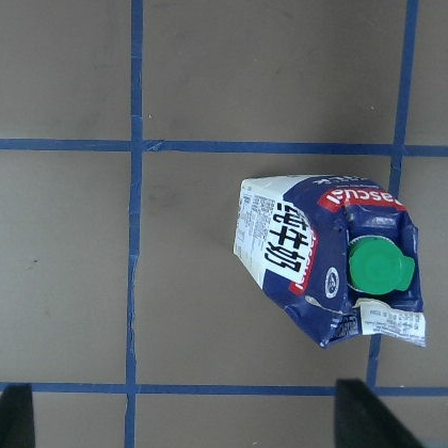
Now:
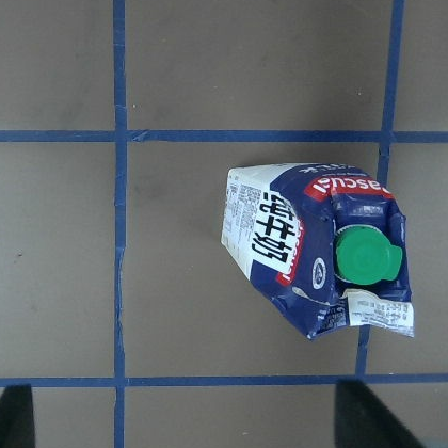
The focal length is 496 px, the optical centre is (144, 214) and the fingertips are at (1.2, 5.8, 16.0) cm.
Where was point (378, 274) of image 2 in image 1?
[390, 284]
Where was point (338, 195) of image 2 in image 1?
[351, 206]
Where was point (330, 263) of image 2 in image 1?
[343, 273]
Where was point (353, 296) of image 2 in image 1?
[366, 305]
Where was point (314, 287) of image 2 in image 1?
[327, 296]
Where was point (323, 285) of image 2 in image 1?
[336, 294]
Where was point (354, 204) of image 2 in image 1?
[367, 215]
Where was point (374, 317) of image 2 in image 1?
[386, 326]
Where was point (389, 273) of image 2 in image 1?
[401, 283]
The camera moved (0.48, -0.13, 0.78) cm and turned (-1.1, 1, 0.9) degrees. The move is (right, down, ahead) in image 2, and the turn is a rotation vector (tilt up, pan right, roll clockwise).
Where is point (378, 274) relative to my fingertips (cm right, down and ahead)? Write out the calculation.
In image 1: (390, 284)
Lens distortion: small
Corrected for the turn = (390, 284) rotated by (1.1, -1, -0.9) degrees = (380, 270)
Shift in y = 270 - 274 = -4 px, too small to triangulate
Estimated depth ≈ 26.4 cm
Right of the camera = (x - centre x) × depth / focal length = (378 - 144) × 26.4 / 496 = 12.5 cm
Down from the camera = (y - centre y) × depth / focal length = (274 - 214) × 26.4 / 496 = 3.2 cm
From the fingertips = (right, down, depth) - fingertips = (12.5, 3.2, 26.4) - (1.2, 5.8, 16.0) = (11.3, -2.6, 10.4) cm
Between the fingers? no
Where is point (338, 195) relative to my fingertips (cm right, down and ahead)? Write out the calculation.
In image 1: (351, 206)
Lens distortion: small
Corrected for the turn = (351, 206) rotated by (1.1, -1, -0.9) degrees = (341, 193)
Shift in x = 341 - 338 = 3 px, too small to triangulate
Estimated depth ≈ 27.8 cm
Right of the camera = (x - centre x) × depth / focal length = (338 - 144) × 27.8 / 496 = 10.9 cm
Down from the camera = (y - centre y) × depth / focal length = (195 - 214) × 27.8 / 496 = -1.1 cm
From the fingertips = (right, down, depth) - fingertips = (10.9, -1.1, 27.8) - (1.2, 5.8, 16.0) = (9.7, -6.9, 11.8) cm
Between the fingers? no
